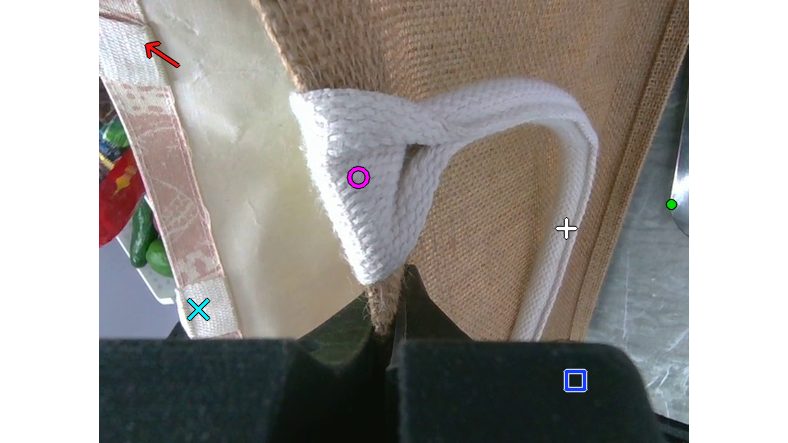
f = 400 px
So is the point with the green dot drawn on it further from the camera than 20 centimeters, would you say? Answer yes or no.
yes
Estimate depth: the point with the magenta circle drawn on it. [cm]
8.5 centimeters
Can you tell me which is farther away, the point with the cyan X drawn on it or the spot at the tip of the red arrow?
the point with the cyan X drawn on it
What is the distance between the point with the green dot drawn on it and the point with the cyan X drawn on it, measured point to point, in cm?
33.2 centimeters
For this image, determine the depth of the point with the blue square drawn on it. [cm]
3.0 centimeters
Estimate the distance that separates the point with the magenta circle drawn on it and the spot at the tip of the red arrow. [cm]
19.0 centimeters
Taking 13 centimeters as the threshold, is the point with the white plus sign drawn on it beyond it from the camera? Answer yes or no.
yes
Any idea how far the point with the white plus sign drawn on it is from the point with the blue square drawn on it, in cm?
18.7 centimeters
